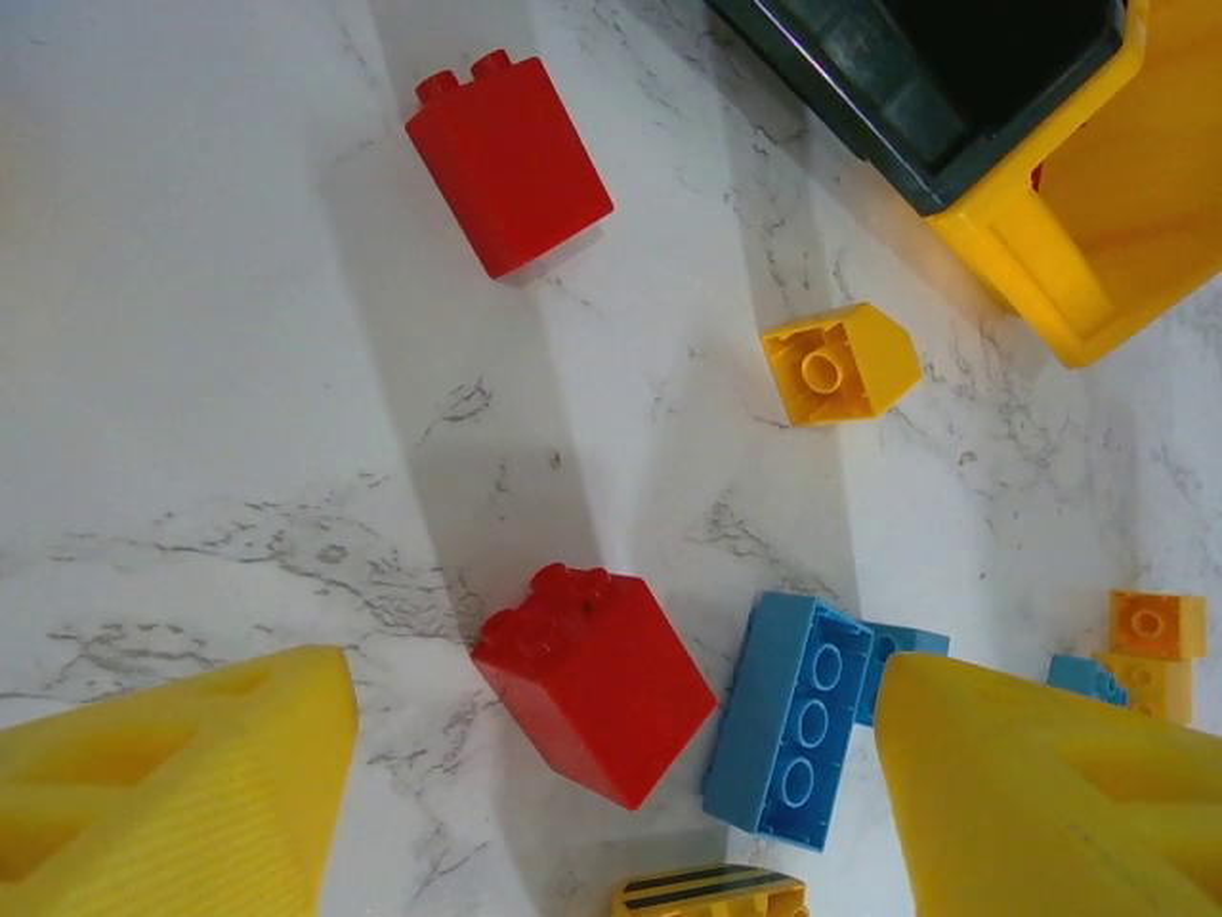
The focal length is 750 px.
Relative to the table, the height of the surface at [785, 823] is 2 centimetres.
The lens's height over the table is 15 centimetres.
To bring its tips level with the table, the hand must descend 8 centimetres.
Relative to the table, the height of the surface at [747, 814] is 2 centimetres.
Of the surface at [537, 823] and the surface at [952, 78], the surface at [537, 823] is lower.
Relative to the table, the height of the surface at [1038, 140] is 6 centimetres.
